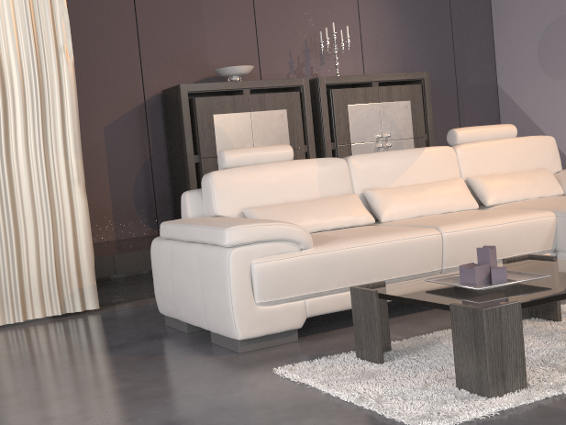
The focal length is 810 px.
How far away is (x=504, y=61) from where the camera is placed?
760 cm

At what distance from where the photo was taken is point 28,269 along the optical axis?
4.50 m

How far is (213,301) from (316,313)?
447 millimetres

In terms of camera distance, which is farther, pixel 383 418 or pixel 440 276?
pixel 440 276

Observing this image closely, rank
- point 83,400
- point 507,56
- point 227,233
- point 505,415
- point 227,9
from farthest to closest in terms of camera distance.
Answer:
point 507,56, point 227,9, point 227,233, point 83,400, point 505,415

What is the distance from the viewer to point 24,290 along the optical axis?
4.49 meters

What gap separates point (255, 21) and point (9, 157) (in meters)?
2.71

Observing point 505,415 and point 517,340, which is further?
point 517,340

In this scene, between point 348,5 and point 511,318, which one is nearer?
point 511,318

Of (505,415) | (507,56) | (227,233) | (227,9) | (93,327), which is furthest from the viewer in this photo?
(507,56)

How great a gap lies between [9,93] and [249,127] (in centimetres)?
201

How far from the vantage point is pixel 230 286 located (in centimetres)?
330

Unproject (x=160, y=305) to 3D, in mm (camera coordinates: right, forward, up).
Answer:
(-616, 4040, -464)

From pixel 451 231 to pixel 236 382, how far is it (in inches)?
55.2

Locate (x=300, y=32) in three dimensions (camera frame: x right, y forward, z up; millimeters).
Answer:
(140, 6674, 1472)

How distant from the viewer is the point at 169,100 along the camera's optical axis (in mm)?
5940

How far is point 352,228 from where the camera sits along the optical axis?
411 cm

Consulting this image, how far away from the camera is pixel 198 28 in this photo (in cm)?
623

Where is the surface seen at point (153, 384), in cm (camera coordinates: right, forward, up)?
(-48, 299, -64)

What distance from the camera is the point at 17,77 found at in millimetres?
4443

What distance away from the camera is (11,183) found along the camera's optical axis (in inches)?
175

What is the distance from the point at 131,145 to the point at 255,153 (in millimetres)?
2048

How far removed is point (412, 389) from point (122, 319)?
7.05 feet
